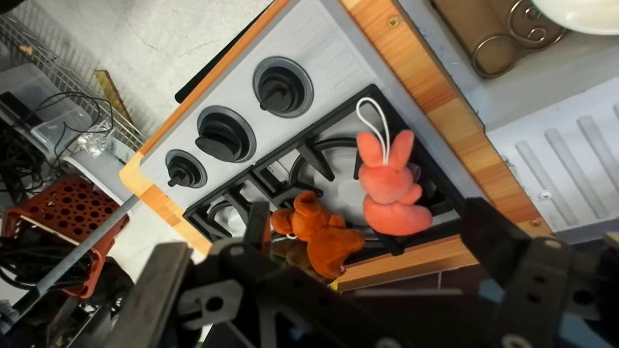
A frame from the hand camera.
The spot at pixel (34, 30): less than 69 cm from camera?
no
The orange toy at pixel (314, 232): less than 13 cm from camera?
no
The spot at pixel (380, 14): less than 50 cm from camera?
yes
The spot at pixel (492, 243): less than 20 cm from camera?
yes
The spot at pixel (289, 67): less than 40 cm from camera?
yes
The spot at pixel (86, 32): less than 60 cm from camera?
no
